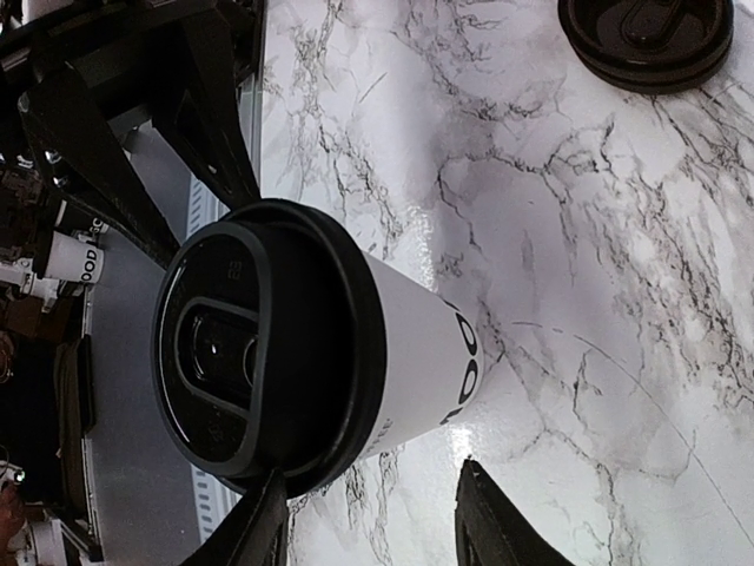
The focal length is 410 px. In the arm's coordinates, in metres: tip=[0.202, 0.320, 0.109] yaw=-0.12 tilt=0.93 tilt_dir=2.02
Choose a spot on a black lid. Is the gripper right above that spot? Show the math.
Black lid: pixel (645, 46)
Where the gripper would land: (496, 442)
Gap right in the picture ≈ 0.109 m
Gap up in the picture ≈ 0.169 m
Picture right, in the arm's axes = (cos(yaw), sin(yaw)) = (cos(-0.12), sin(-0.12)) = (0.993, -0.120)
Picture up, in the arm's axes = (-sin(yaw), cos(yaw)) = (0.120, 0.993)
Move = gap right · picture right + gap up · picture up = 0.109 · (0.993, -0.120) + 0.169 · (0.120, 0.993) = (0.129, 0.155) m
New position = tip + move = (0.202, 0.320) + (0.129, 0.155) = (0.331, 0.475) m
Length of the move = √(0.129² + 0.155²) = 0.202 m
Lined up (within 0.02 m)? 0.202 ≥ 0.02, so no
